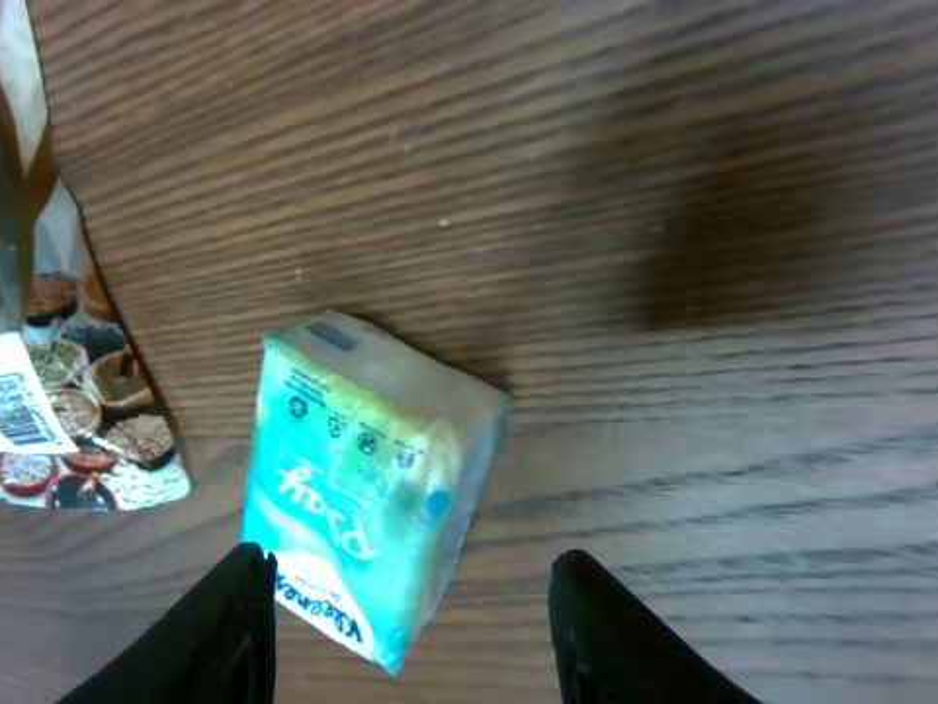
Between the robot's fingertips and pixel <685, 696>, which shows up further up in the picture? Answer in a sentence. The robot's fingertips are further up in the picture.
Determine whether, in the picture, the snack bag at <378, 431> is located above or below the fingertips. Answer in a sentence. In the picture, the snack bag at <378, 431> is above the fingertips.
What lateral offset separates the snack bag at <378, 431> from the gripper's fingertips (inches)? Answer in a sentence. To line the gripper up with the snack bag at <378, 431>, it needs to move 0.4 inches left.
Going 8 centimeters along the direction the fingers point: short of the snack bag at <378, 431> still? no
